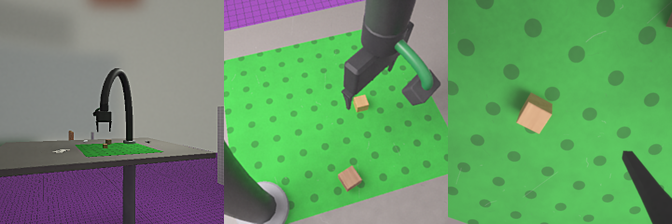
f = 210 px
Estimate depth: the cube at x=534, y=113. Give it in cm. Return JSON.
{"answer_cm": 19.0}
Give me the depth of the spot at x=557, y=183. Give it in cm. Return JSON.
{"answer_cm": 26.0}
What's the distance to the spot at x=465, y=97 from the camera position? Give it in cm. Return JSON.
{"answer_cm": 20.8}
The spot at x=616, y=172 is how far from the camera? Give it in cm. Return JSON.
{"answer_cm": 25.4}
Depth reading at the spot at x=600, y=119? Give it in cm. Return JSON.
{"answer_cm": 22.2}
